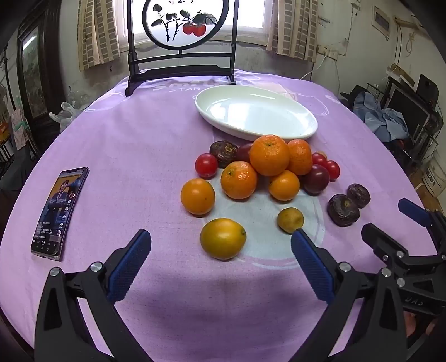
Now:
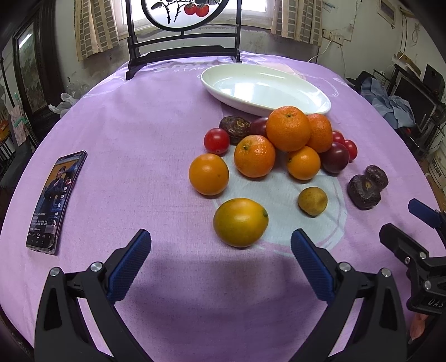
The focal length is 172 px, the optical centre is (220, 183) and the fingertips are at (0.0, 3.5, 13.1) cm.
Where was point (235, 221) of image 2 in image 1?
[217, 238]
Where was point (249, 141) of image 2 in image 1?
[234, 167]
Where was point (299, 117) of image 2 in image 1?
[279, 145]
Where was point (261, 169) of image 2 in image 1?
[243, 192]
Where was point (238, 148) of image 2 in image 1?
[224, 172]
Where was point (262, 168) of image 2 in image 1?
[244, 191]
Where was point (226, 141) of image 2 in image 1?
[215, 165]
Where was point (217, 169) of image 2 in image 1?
[204, 192]
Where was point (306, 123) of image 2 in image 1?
[285, 151]
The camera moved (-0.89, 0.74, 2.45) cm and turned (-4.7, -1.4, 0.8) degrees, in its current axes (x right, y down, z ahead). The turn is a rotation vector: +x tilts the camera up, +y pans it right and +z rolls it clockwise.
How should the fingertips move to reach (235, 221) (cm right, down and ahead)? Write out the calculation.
Same point in image 1: (217, 238)
Lens distortion: too large to triangulate
Depth by eye ≈ 11.3 cm
Right of the camera = (x - centre x) · depth / focal length = (235 - 220) · 11.3 / 172 = 1.0 cm
Down from the camera = (y - centre y) · depth / focal length = (221 - 183) · 11.3 / 172 = 2.5 cm
Offset = (right, down, depth) - fingertips = (1.0, 2.5, 11.3) - (0.0, 3.5, 13.1) = (1.0, -1.0, -1.8) cm
Between the fingers? maybe
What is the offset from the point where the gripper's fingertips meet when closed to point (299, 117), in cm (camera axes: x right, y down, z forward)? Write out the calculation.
Same point in image 1: (279, 145)
Lens distortion: too large to triangulate
Depth by eye ≈ 13.8 cm
Right of the camera ≈ 7.3 cm
Down from the camera ≈ -6.1 cm
Offset = (right, down, depth) - fingertips = (7.3, -6.1, 13.8) - (0.0, 3.5, 13.1) = (7.3, -9.6, 0.7) cm
Between the fingers? no
